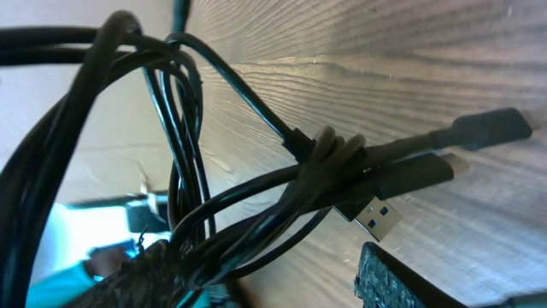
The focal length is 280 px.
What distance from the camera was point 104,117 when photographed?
75.5 centimetres

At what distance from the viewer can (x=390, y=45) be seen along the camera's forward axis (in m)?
0.17

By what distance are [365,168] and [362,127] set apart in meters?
0.11

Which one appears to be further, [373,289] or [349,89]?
[349,89]

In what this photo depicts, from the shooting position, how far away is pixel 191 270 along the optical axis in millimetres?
92

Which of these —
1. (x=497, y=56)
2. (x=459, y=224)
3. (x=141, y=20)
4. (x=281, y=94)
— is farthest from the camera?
(x=141, y=20)

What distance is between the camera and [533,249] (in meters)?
0.12

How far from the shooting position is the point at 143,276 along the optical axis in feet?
0.23

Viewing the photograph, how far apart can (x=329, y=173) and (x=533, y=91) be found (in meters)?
0.10

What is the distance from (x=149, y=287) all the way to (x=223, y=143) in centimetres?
41.1

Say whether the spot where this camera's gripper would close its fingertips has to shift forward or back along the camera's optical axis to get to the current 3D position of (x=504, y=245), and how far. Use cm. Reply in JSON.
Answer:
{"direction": "forward", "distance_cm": 3.4}

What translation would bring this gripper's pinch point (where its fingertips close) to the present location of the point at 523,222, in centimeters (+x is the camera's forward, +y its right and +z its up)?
(2.7, 11.2, 0.4)

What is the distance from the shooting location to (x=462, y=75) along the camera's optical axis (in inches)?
5.36

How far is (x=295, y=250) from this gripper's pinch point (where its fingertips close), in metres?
0.22

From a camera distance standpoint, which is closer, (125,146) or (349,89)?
(349,89)

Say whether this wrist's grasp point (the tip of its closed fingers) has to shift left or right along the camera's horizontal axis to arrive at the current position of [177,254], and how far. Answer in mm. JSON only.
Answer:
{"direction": "left", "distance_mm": 31}

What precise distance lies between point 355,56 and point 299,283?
0.24 metres

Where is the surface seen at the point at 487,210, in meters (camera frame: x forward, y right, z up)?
(0.134, 0.105, -0.028)

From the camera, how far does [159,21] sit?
0.77 m

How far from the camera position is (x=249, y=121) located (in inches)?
14.56

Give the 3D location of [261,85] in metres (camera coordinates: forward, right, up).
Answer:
(0.327, -0.012, 0.080)

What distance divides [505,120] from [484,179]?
0.03 m

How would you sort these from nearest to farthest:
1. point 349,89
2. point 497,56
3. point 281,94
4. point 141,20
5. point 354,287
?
point 497,56, point 349,89, point 354,287, point 281,94, point 141,20

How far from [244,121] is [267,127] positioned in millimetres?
71

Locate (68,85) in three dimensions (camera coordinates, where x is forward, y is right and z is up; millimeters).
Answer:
(702, -518, 173)

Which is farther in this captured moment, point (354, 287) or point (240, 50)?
point (240, 50)

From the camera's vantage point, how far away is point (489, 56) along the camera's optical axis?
0.13 m
